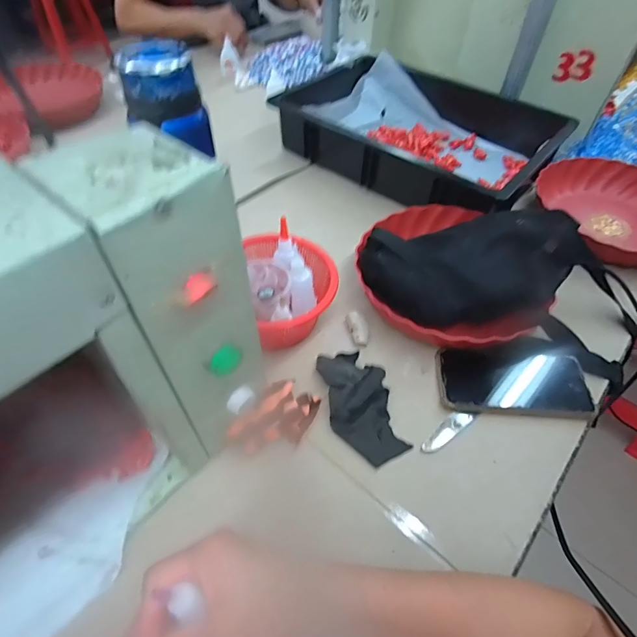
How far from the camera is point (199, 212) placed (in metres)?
0.236

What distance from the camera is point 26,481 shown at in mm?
378

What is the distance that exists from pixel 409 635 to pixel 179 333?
0.291m

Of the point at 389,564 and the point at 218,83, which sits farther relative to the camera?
the point at 218,83

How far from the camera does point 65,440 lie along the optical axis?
0.389 meters

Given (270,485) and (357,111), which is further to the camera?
(357,111)

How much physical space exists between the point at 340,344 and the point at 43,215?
345 millimetres

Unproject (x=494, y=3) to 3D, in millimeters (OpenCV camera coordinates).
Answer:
(312, -556, 734)

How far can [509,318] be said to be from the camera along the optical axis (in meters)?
0.477

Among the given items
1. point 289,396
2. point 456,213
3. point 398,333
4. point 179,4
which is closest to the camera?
point 289,396

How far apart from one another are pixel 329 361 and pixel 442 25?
811 millimetres

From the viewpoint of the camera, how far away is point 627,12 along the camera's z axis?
0.631 metres

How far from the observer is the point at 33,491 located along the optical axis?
1.229 feet

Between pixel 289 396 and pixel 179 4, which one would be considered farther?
pixel 179 4

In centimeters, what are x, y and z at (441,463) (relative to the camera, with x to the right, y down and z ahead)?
(12.2, 14.4, 41.5)

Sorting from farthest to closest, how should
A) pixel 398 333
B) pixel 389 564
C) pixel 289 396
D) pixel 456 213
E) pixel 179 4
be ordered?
pixel 179 4
pixel 456 213
pixel 398 333
pixel 289 396
pixel 389 564

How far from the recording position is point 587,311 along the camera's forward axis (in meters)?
0.550

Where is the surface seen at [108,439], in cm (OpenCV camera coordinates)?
(-19.7, 11.3, 38.9)

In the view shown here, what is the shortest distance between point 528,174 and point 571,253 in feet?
0.547

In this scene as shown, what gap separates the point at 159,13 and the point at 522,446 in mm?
1172

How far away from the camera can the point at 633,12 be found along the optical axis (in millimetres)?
627

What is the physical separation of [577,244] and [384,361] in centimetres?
27.1

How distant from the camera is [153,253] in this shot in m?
0.229
